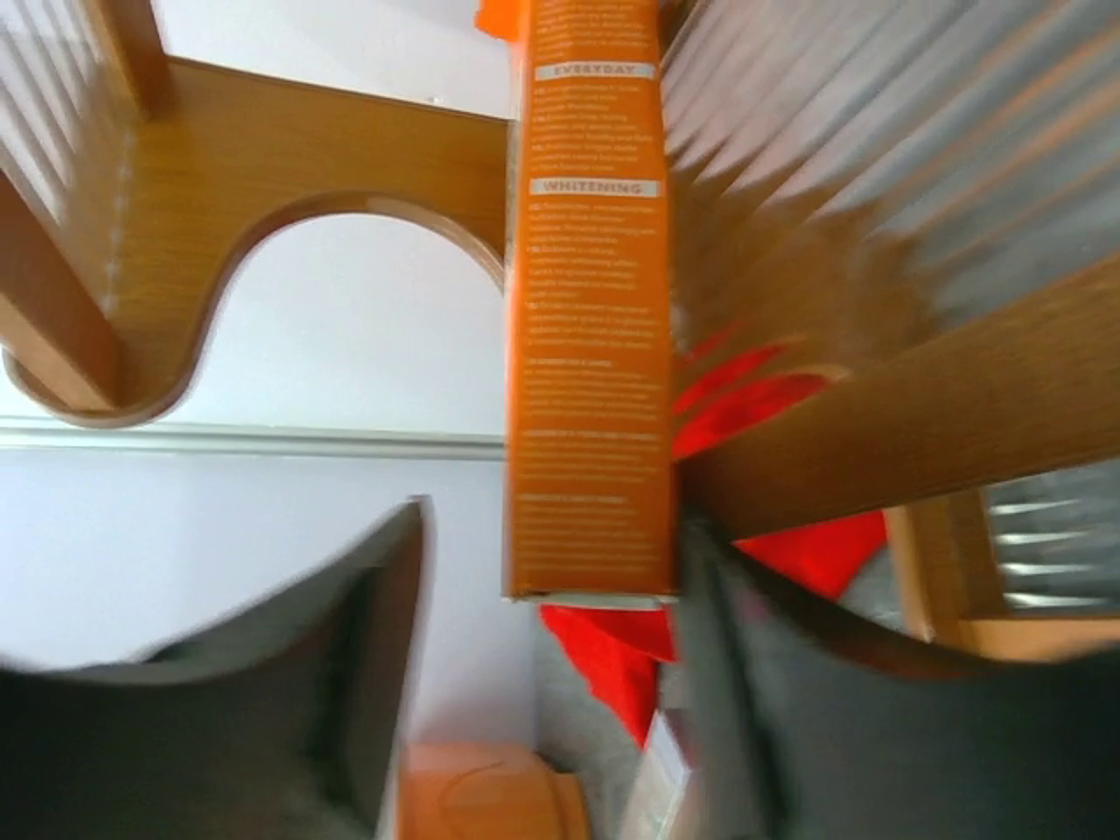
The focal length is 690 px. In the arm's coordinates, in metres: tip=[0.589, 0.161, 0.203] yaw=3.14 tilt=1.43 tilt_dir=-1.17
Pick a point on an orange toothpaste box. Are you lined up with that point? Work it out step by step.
Orange toothpaste box: at (588, 489)
Going straight down, the gripper lands at: (1118, 539)
Error right in the picture ≈ 0.023 m (measured in the arm's xy plane; from this camera angle, the point appears left of the landing spot)
Error up in the picture ≈ 0.002 m
Picture right, in the arm's axes = (cos(yaw), sin(yaw)) = (cos(3.14), sin(3.14)) = (-1.000, 0.002)
Picture up, in the arm's axes = (-sin(yaw), cos(yaw)) = (-0.002, -1.000)
Move = error right × picture right + error up × picture up = 0.023 × (-1.000, 0.002) + 0.002 × (-0.002, -1.000) = (-0.023, -0.002) m
Target = tip + move = (0.589, 0.161) + (-0.023, -0.002) = (0.566, 0.159) m
Length of the move = √((-0.023)² + (-0.002)²) = 0.023 m
Lined up (within 0.02 m)? 0.023 ≥ 0.02, so no
